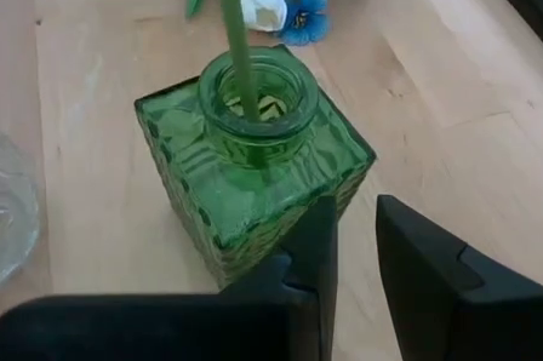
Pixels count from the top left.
For a time-of-flight sensor at the lens, would the bright-blue flower at [306, 28] or the green vase return its echo later? Answer the green vase or the bright-blue flower at [306, 28].
The bright-blue flower.
If this photo were converted to a disparity image with closer points shown lighter, which would be darker, the green vase or the bright-blue flower at [306, 28]?
The bright-blue flower.
